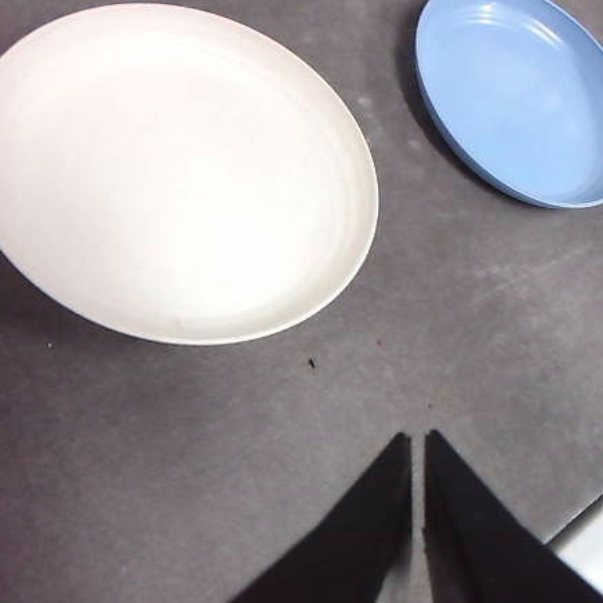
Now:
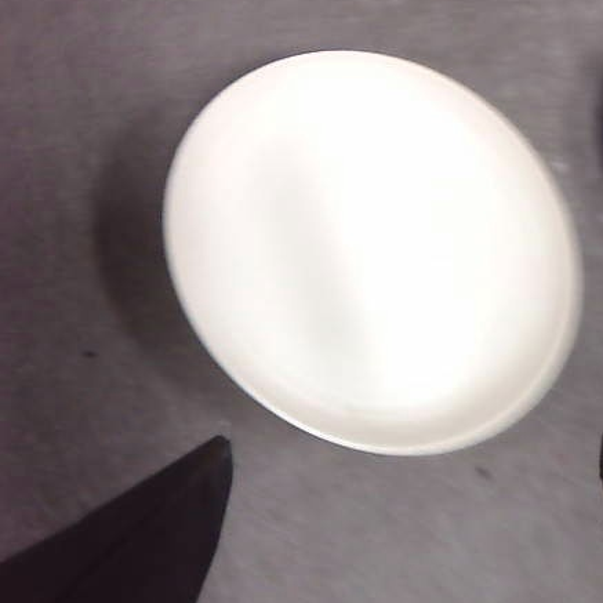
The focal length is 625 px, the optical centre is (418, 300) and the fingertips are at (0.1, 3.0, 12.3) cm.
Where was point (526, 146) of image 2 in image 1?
[325, 82]
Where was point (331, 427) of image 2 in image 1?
[153, 330]
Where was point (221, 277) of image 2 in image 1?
[33, 216]
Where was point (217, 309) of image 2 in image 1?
[31, 243]
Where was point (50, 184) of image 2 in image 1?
out of view
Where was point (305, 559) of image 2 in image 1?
[145, 452]
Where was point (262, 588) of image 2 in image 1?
[106, 483]
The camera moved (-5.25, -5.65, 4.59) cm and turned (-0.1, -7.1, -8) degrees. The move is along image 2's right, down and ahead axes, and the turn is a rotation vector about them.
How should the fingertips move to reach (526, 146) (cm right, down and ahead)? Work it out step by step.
Match in image 1: (325, 82)
Lens distortion: small
With the camera's turn undone = (325, 82) rotated by (0.1, 7.1, 8) degrees = (434, 77)
Parallax in x = 434 - 526 = -92 px
Pixels from centre = 434 - 418 = 16 px
Depth = (focal length * move right - pixels from centre * move ahead) / parallax = (625 * (-5.25) - 16 * 4.59) / (-92) = (-3281.25 - 73.44) / (-92) = -3354.69 / (-92) = 36.5 cm
Right of the camera = (x - centre x) * depth / focal length = (526 - 418) * 36.5 / 625 = 6.3 cm
Down from the camera = (y - centre y) * depth / focal length = (146 - 300) * 36.5 / 625 = -9.0 cm
Offset = (right, down, depth) - fingertips = (6.3, -9.0, 36.5) - (0.1, 3.0, 12.3) = (6.2, -12.0, 24.2) cm
Between the fingers? no
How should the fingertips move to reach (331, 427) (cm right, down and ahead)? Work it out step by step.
Match in image 1: (153, 330)
Lens distortion: small
With the camera's turn undone = (153, 330) rotated by (0.1, 7.1, 8) degrees = (239, 297)
Parallax in y = 297 - 427 = -130 px
Pixels from centre = 297 - 300 = -3 px
Depth = (focal length * move down - pixels from centre * move ahead) / parallax = (625 * (-5.65) - (-3) * 4.59) / (-130) = (-3531.25 - (-13.77)) / (-130) = -3517.48 / (-130) = 27.1 cm
Right of the camera = (x - centre x) * depth / focal length = (331 - 418) * 27.1 / 625 = -3.8 cm
Down from the camera = (y - centre y) * depth / focal length = (427 - 300) * 27.1 / 625 = 5.5 cm
Offset = (right, down, depth) - fingertips = (-3.8, 5.5, 27.1) - (0.1, 3.0, 12.3) = (-3.9, 2.5, 14.8) cm
Between the fingers? no
